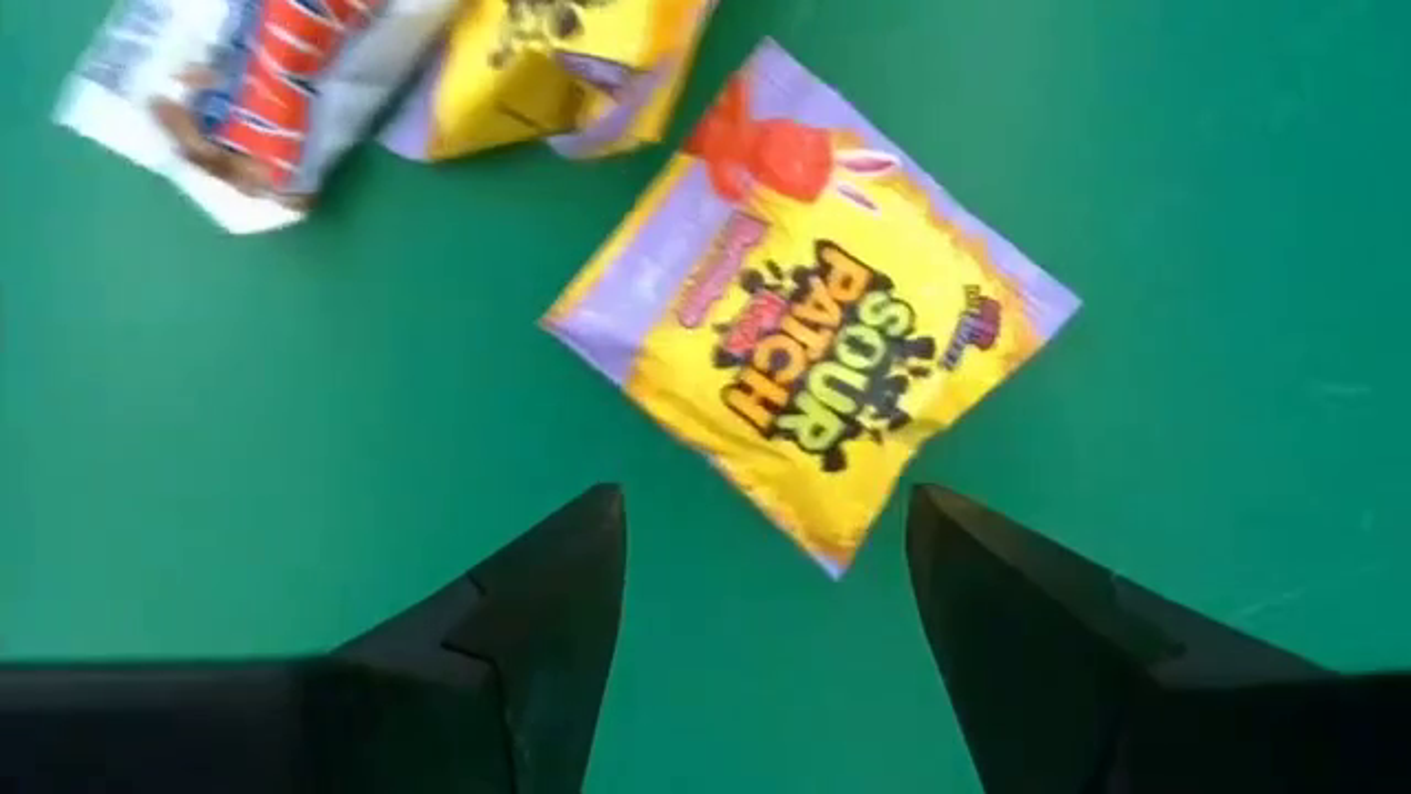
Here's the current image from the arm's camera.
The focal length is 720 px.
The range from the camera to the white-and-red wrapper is 13cm.
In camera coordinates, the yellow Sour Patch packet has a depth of 14cm.
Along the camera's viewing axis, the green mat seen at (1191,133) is 14cm out.
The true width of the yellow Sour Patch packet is 7cm.
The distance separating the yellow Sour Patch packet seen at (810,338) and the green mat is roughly 8cm.
